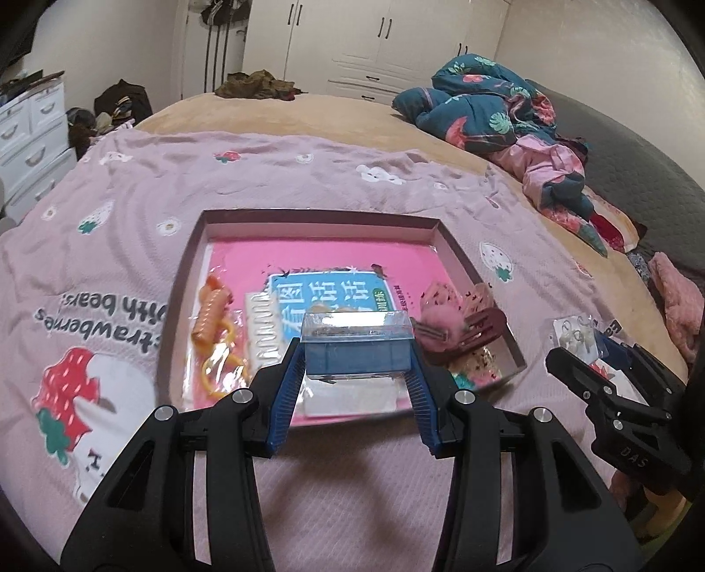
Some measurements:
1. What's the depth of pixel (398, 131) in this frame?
It's about 35.0 inches away.
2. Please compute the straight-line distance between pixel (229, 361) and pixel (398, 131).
roughly 38.2 inches
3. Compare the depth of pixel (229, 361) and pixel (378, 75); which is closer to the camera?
It looks like pixel (229, 361) is nearer.
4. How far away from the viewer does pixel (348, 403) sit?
7.2 inches from the camera.
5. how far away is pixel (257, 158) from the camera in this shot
Around 17.4 inches.
